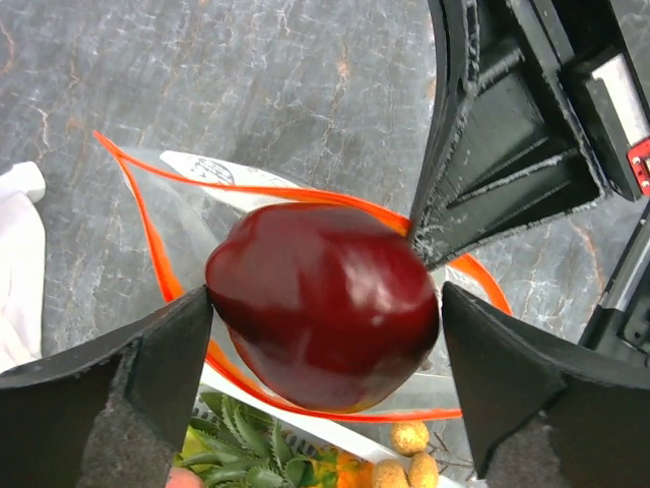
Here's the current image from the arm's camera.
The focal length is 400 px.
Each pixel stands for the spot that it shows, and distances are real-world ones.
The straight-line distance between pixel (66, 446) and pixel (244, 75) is 415 mm.
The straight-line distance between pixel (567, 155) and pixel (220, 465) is 318 mm.
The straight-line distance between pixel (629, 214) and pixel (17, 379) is 540 mm.
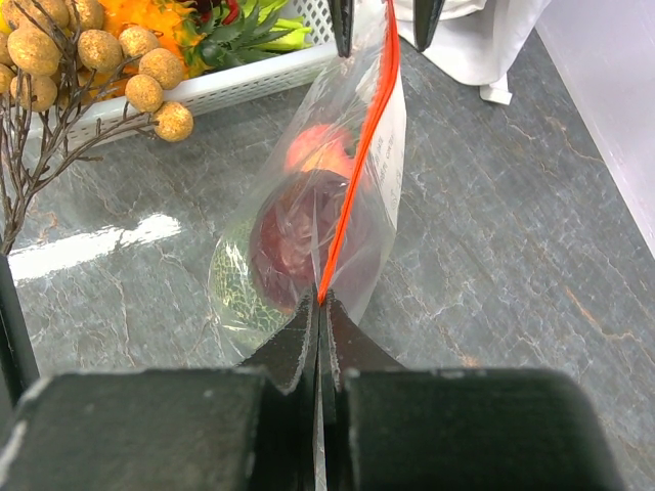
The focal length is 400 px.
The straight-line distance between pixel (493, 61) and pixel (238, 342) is 431 mm.
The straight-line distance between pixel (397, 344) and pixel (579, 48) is 496 mm.
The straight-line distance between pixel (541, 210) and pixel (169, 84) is 447 mm.
